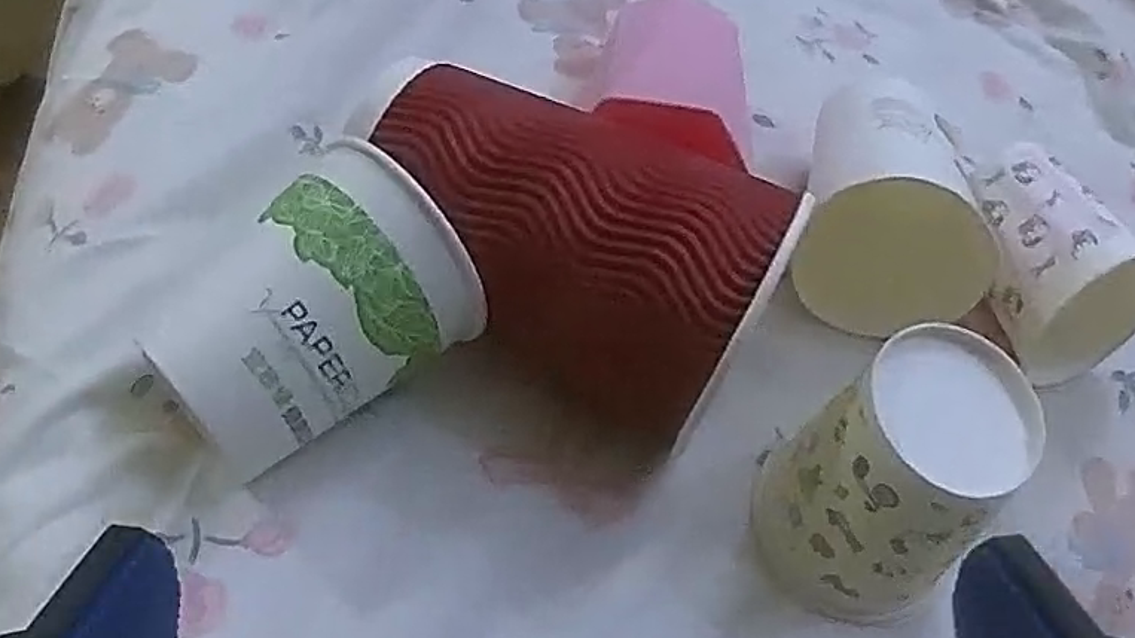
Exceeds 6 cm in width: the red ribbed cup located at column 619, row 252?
Yep.
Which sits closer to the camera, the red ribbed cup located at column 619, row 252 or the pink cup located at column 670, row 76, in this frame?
It looks like the red ribbed cup is nearer.
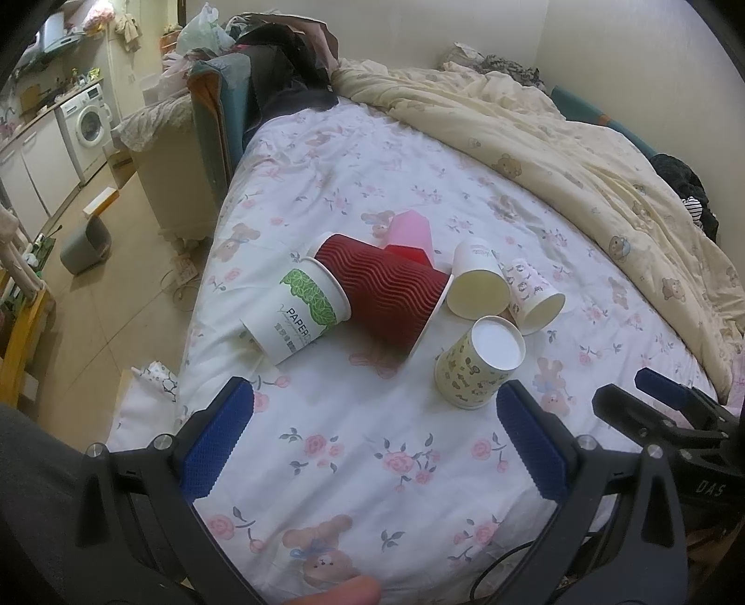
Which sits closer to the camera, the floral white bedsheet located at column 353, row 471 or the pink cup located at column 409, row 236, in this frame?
It looks like the floral white bedsheet is nearer.
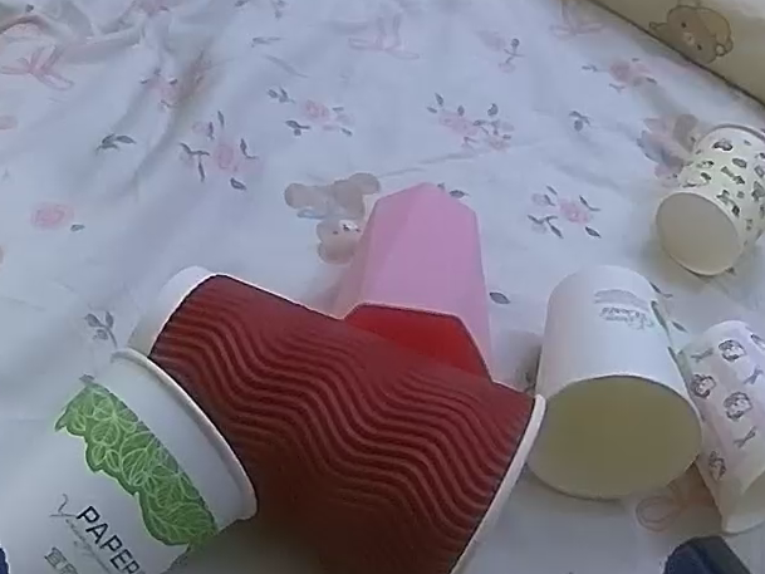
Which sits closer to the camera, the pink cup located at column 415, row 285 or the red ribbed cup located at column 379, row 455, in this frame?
It looks like the red ribbed cup is nearer.
